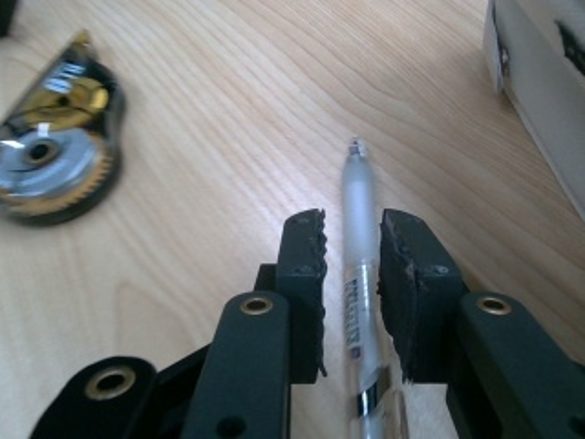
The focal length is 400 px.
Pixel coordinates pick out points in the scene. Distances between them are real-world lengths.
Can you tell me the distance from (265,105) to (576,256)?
131 mm

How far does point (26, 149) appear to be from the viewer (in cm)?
14.8

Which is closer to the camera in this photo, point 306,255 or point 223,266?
point 306,255

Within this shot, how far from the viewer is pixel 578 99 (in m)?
0.111

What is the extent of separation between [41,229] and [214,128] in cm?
7.4

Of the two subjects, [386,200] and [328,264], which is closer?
[328,264]

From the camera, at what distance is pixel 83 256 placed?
0.140m

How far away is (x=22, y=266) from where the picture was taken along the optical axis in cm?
14.0

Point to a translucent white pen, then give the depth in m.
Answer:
[357, 183], 0.131 m

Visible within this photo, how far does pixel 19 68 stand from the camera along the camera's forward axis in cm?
19.8

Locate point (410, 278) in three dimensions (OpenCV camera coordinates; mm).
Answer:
(23, 11, 75)

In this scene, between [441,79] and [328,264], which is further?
[441,79]

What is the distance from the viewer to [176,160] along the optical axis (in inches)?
6.29

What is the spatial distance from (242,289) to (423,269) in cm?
7.0

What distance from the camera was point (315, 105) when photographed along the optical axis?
170 mm

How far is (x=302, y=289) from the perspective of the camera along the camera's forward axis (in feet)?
0.249

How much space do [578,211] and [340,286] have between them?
0.303ft

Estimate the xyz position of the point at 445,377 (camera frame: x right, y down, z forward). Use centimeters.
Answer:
(3.0, 3.1, 7.6)
